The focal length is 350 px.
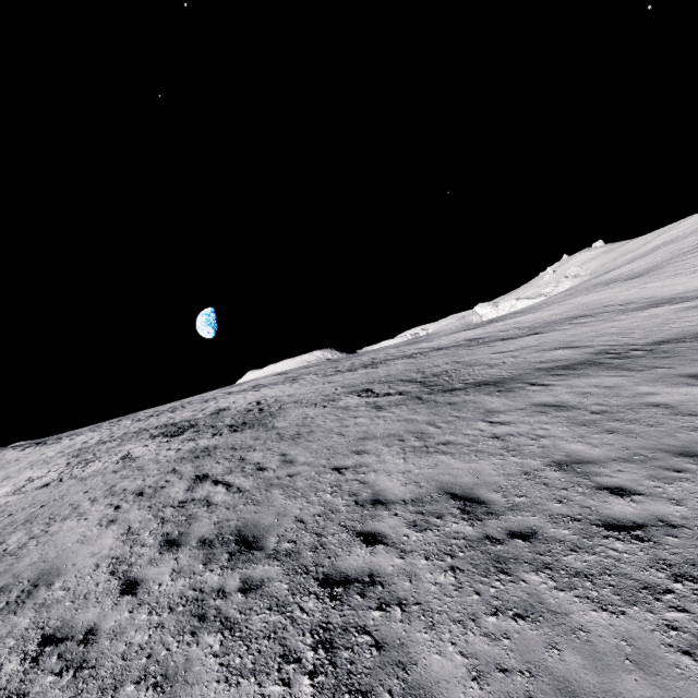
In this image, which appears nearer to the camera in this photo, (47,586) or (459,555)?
(459,555)

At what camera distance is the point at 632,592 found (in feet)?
12.7

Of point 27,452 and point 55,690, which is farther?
point 27,452

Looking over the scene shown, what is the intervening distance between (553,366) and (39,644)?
17290 millimetres

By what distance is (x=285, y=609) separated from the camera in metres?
4.65

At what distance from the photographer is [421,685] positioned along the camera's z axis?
334 centimetres

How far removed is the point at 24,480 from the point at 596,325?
36.9 m

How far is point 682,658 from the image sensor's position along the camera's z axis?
10.3ft

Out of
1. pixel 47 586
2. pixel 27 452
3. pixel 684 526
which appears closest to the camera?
pixel 684 526

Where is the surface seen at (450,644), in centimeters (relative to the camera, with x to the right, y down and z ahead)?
(108, 313, 370)

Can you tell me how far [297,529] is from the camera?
21.6ft

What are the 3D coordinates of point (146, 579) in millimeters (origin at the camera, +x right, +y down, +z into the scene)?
(-3476, 3963, 5996)

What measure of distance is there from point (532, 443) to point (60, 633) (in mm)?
9311

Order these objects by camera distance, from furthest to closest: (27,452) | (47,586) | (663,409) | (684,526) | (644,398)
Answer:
(27,452)
(644,398)
(663,409)
(47,586)
(684,526)

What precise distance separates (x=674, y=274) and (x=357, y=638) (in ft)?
152

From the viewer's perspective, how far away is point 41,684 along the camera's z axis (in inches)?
169

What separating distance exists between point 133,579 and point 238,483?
358 centimetres

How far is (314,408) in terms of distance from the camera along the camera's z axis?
59.1 feet

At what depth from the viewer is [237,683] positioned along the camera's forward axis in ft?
12.3

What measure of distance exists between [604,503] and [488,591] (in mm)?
2692

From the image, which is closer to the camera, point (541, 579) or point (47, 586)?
point (541, 579)

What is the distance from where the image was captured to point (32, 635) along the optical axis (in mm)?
5230

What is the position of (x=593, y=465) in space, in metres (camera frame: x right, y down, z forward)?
(4.71, 2.23, 6.71)
